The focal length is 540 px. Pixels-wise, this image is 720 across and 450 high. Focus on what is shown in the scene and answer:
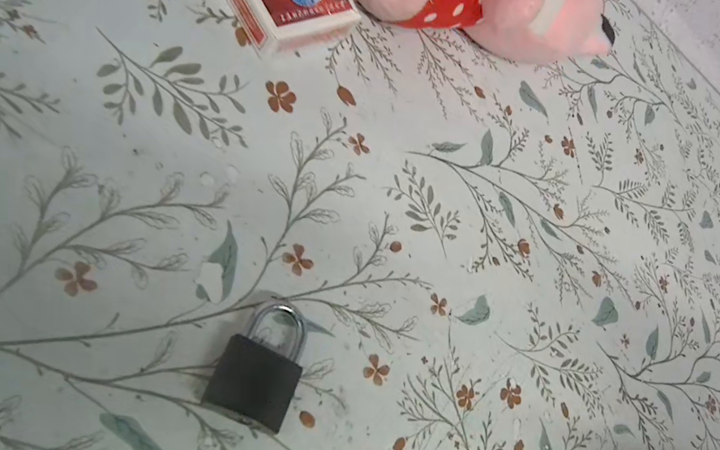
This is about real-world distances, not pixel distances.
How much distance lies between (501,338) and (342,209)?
119 millimetres

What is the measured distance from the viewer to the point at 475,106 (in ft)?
1.215

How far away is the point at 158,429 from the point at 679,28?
680 millimetres

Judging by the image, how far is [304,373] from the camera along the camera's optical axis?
248 millimetres

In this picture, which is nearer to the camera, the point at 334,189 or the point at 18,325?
the point at 18,325

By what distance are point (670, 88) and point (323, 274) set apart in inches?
18.85

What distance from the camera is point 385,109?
1.069 feet

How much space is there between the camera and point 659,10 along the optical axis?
609mm

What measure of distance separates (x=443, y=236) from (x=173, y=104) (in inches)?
5.87

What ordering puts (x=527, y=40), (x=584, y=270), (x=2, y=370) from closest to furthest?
(x=2, y=370)
(x=527, y=40)
(x=584, y=270)

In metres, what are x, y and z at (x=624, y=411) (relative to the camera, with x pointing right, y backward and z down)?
(0.189, -0.352, 0.125)

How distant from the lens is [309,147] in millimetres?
291

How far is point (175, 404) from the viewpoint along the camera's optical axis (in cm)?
21.9

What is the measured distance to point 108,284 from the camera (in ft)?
0.734

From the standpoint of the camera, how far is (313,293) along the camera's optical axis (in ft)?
0.865

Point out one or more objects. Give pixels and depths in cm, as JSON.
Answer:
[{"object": "black padlock", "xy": [255, 372], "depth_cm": 22.6}]

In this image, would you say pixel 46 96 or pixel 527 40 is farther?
pixel 527 40

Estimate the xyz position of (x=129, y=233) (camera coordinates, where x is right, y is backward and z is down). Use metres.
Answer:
(-0.087, -0.234, 0.005)
